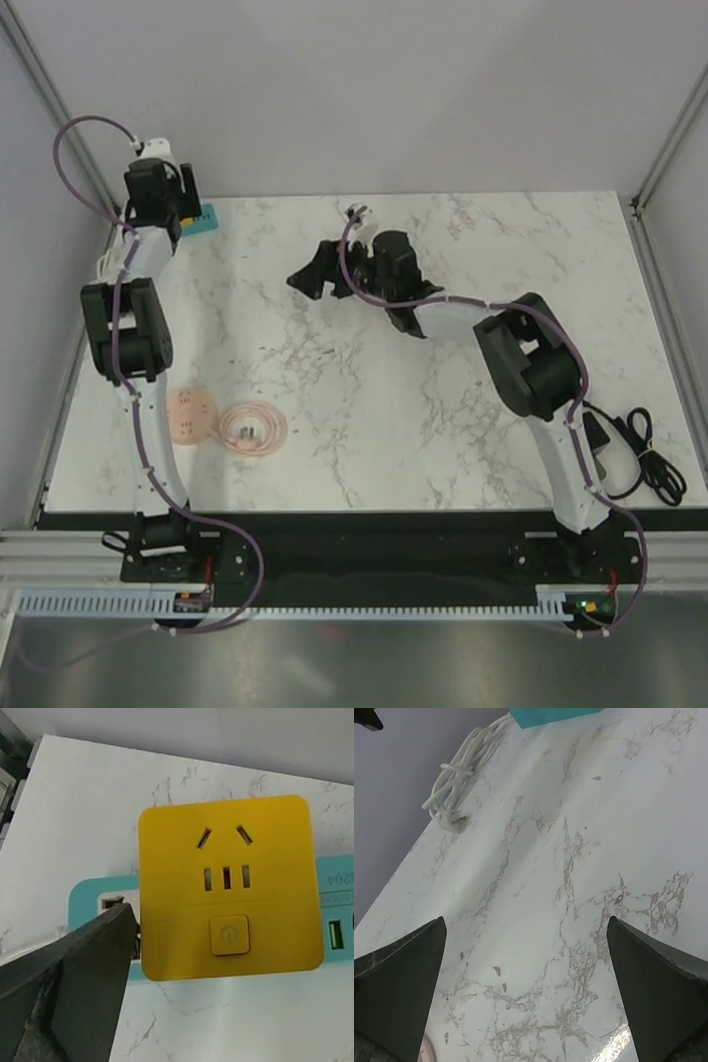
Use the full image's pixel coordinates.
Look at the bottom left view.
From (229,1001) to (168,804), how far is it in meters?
0.11

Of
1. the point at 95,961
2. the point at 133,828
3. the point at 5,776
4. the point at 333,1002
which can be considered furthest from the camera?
the point at 5,776

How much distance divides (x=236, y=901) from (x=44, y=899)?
0.14 m

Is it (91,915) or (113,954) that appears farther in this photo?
(91,915)

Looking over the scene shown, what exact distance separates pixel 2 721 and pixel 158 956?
205 millimetres

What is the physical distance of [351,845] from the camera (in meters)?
0.23

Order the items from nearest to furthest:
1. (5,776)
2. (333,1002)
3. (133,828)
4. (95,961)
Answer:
1. (95,961)
2. (333,1002)
3. (133,828)
4. (5,776)

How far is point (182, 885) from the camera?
0.15 meters

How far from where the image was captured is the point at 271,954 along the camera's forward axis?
14.4cm

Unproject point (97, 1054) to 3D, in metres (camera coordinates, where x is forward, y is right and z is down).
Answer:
(0.121, -0.019, 0.042)

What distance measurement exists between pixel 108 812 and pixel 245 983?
122mm

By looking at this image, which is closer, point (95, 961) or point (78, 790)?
point (95, 961)

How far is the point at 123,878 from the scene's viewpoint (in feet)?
0.73

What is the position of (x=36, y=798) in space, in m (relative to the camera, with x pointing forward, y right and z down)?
(0.277, -0.080, -0.051)

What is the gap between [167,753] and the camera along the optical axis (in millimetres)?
275

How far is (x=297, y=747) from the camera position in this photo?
227 mm

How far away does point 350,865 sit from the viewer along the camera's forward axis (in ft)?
0.67

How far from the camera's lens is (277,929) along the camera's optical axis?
0.474 ft

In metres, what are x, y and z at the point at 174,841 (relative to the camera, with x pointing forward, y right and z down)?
(0.158, 0.000, -0.015)

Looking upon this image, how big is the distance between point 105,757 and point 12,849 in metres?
0.07

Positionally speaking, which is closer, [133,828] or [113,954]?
[113,954]

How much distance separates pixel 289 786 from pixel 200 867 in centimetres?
12.0

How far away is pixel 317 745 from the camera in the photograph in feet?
0.72
